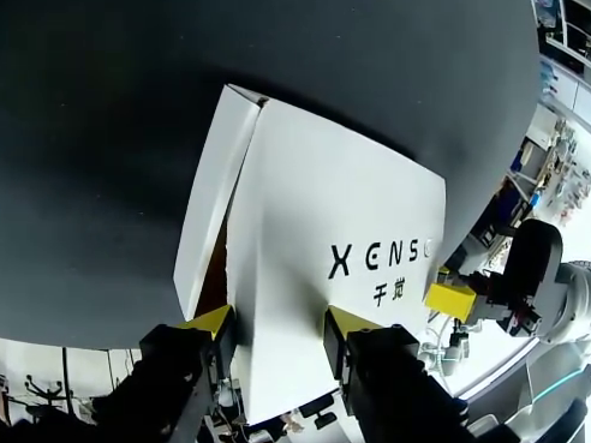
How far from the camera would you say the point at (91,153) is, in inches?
It's about 3.6 in away.

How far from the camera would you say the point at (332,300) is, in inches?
It's about 5.2 in away.

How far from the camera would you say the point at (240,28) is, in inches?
It's about 3.6 in away.

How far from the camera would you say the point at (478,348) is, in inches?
It's about 132.6 in away.

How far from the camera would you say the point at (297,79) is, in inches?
It's about 4.9 in away.

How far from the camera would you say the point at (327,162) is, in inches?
It's about 4.4 in away.

